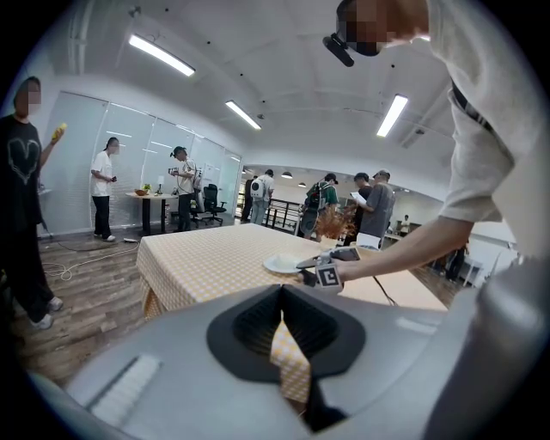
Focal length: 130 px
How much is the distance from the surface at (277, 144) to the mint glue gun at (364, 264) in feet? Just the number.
No mint glue gun in view.
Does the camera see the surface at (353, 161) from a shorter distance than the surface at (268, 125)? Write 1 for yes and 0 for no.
1
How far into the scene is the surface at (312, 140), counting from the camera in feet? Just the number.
11.5
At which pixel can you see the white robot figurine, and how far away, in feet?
Can't see any white robot figurine.
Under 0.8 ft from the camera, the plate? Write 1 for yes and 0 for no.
0
